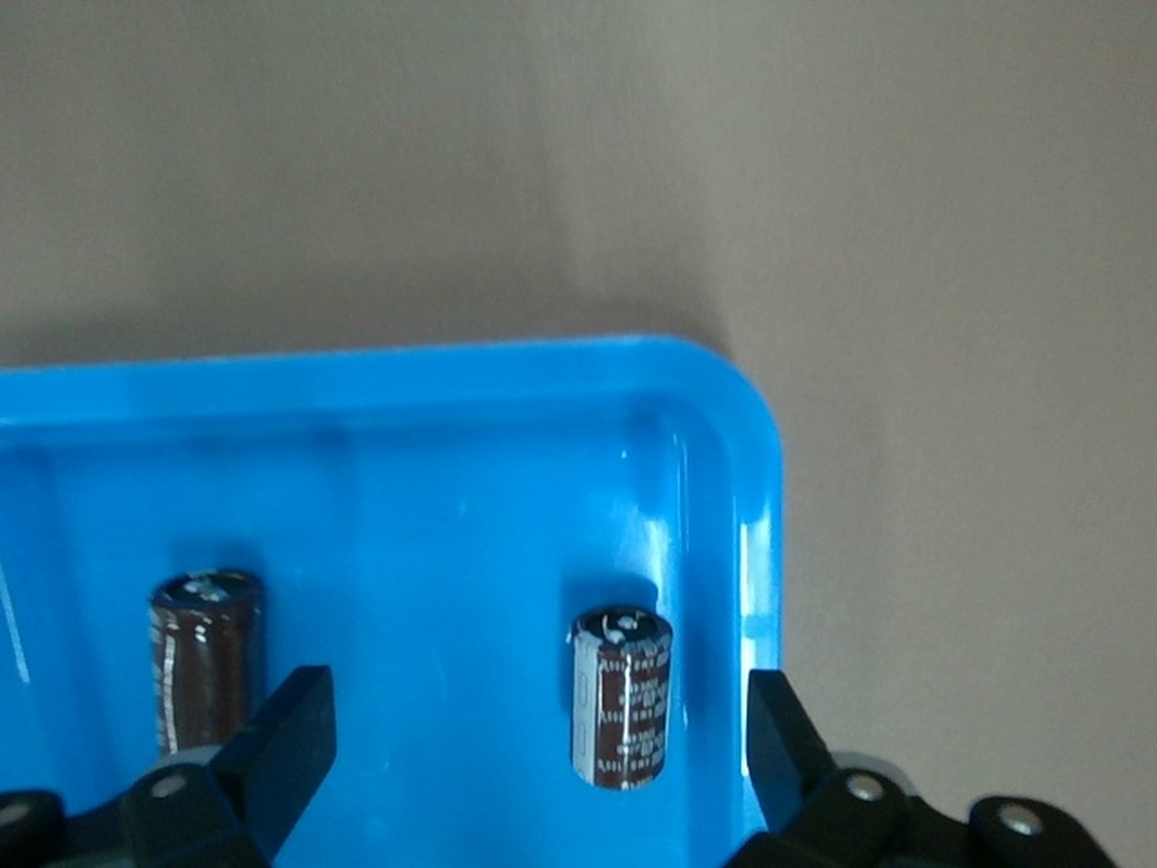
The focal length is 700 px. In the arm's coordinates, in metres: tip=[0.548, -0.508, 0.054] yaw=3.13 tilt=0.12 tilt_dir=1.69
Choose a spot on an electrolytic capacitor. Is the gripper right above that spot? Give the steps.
Electrolytic capacitor: pixel (622, 697)
Where the gripper would land: (548, 600)
Gap right in the picture ≈ 0.021 m
Gap up in the picture ≈ -0.015 m
Picture right, in the arm's axes = (cos(yaw), sin(yaw)) = (cos(3.13), sin(3.13)) = (-1.000, 0.012)
Picture up, in the arm's axes = (-sin(yaw), cos(yaw)) = (-0.012, -1.000)
Move = gap right × picture right + gap up × picture up = 0.021 × (-1.000, 0.012) + (-0.015) × (-0.012, -1.000) = (-0.021, 0.015) m
New position = tip + move = (0.548, -0.508) + (-0.021, 0.015) = (0.527, -0.493) m
Distance to move = √((-0.021)² + 0.015²) = 0.026 m
Lined up (within 0.02 m)? 0.026 ≥ 0.02, so no
